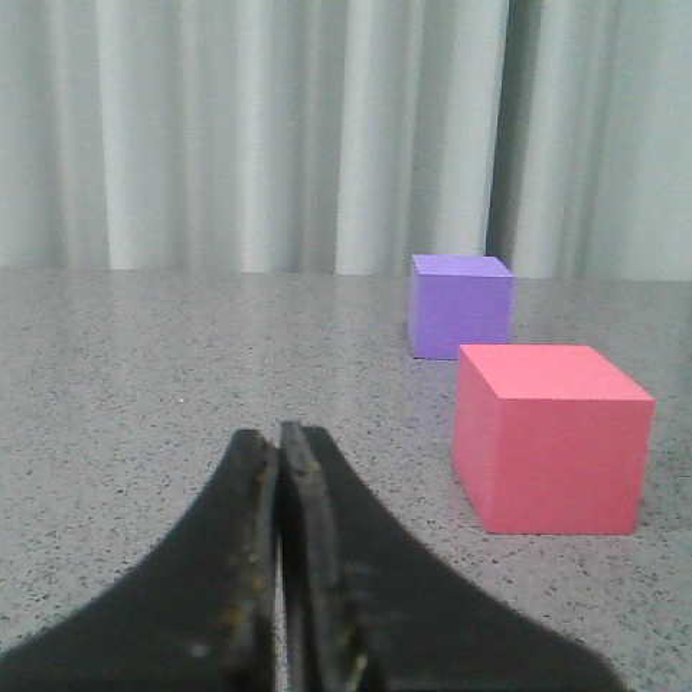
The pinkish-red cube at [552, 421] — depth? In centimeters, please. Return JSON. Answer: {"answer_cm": 27.6}
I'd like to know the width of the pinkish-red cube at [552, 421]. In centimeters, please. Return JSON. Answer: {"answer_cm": 8.1}
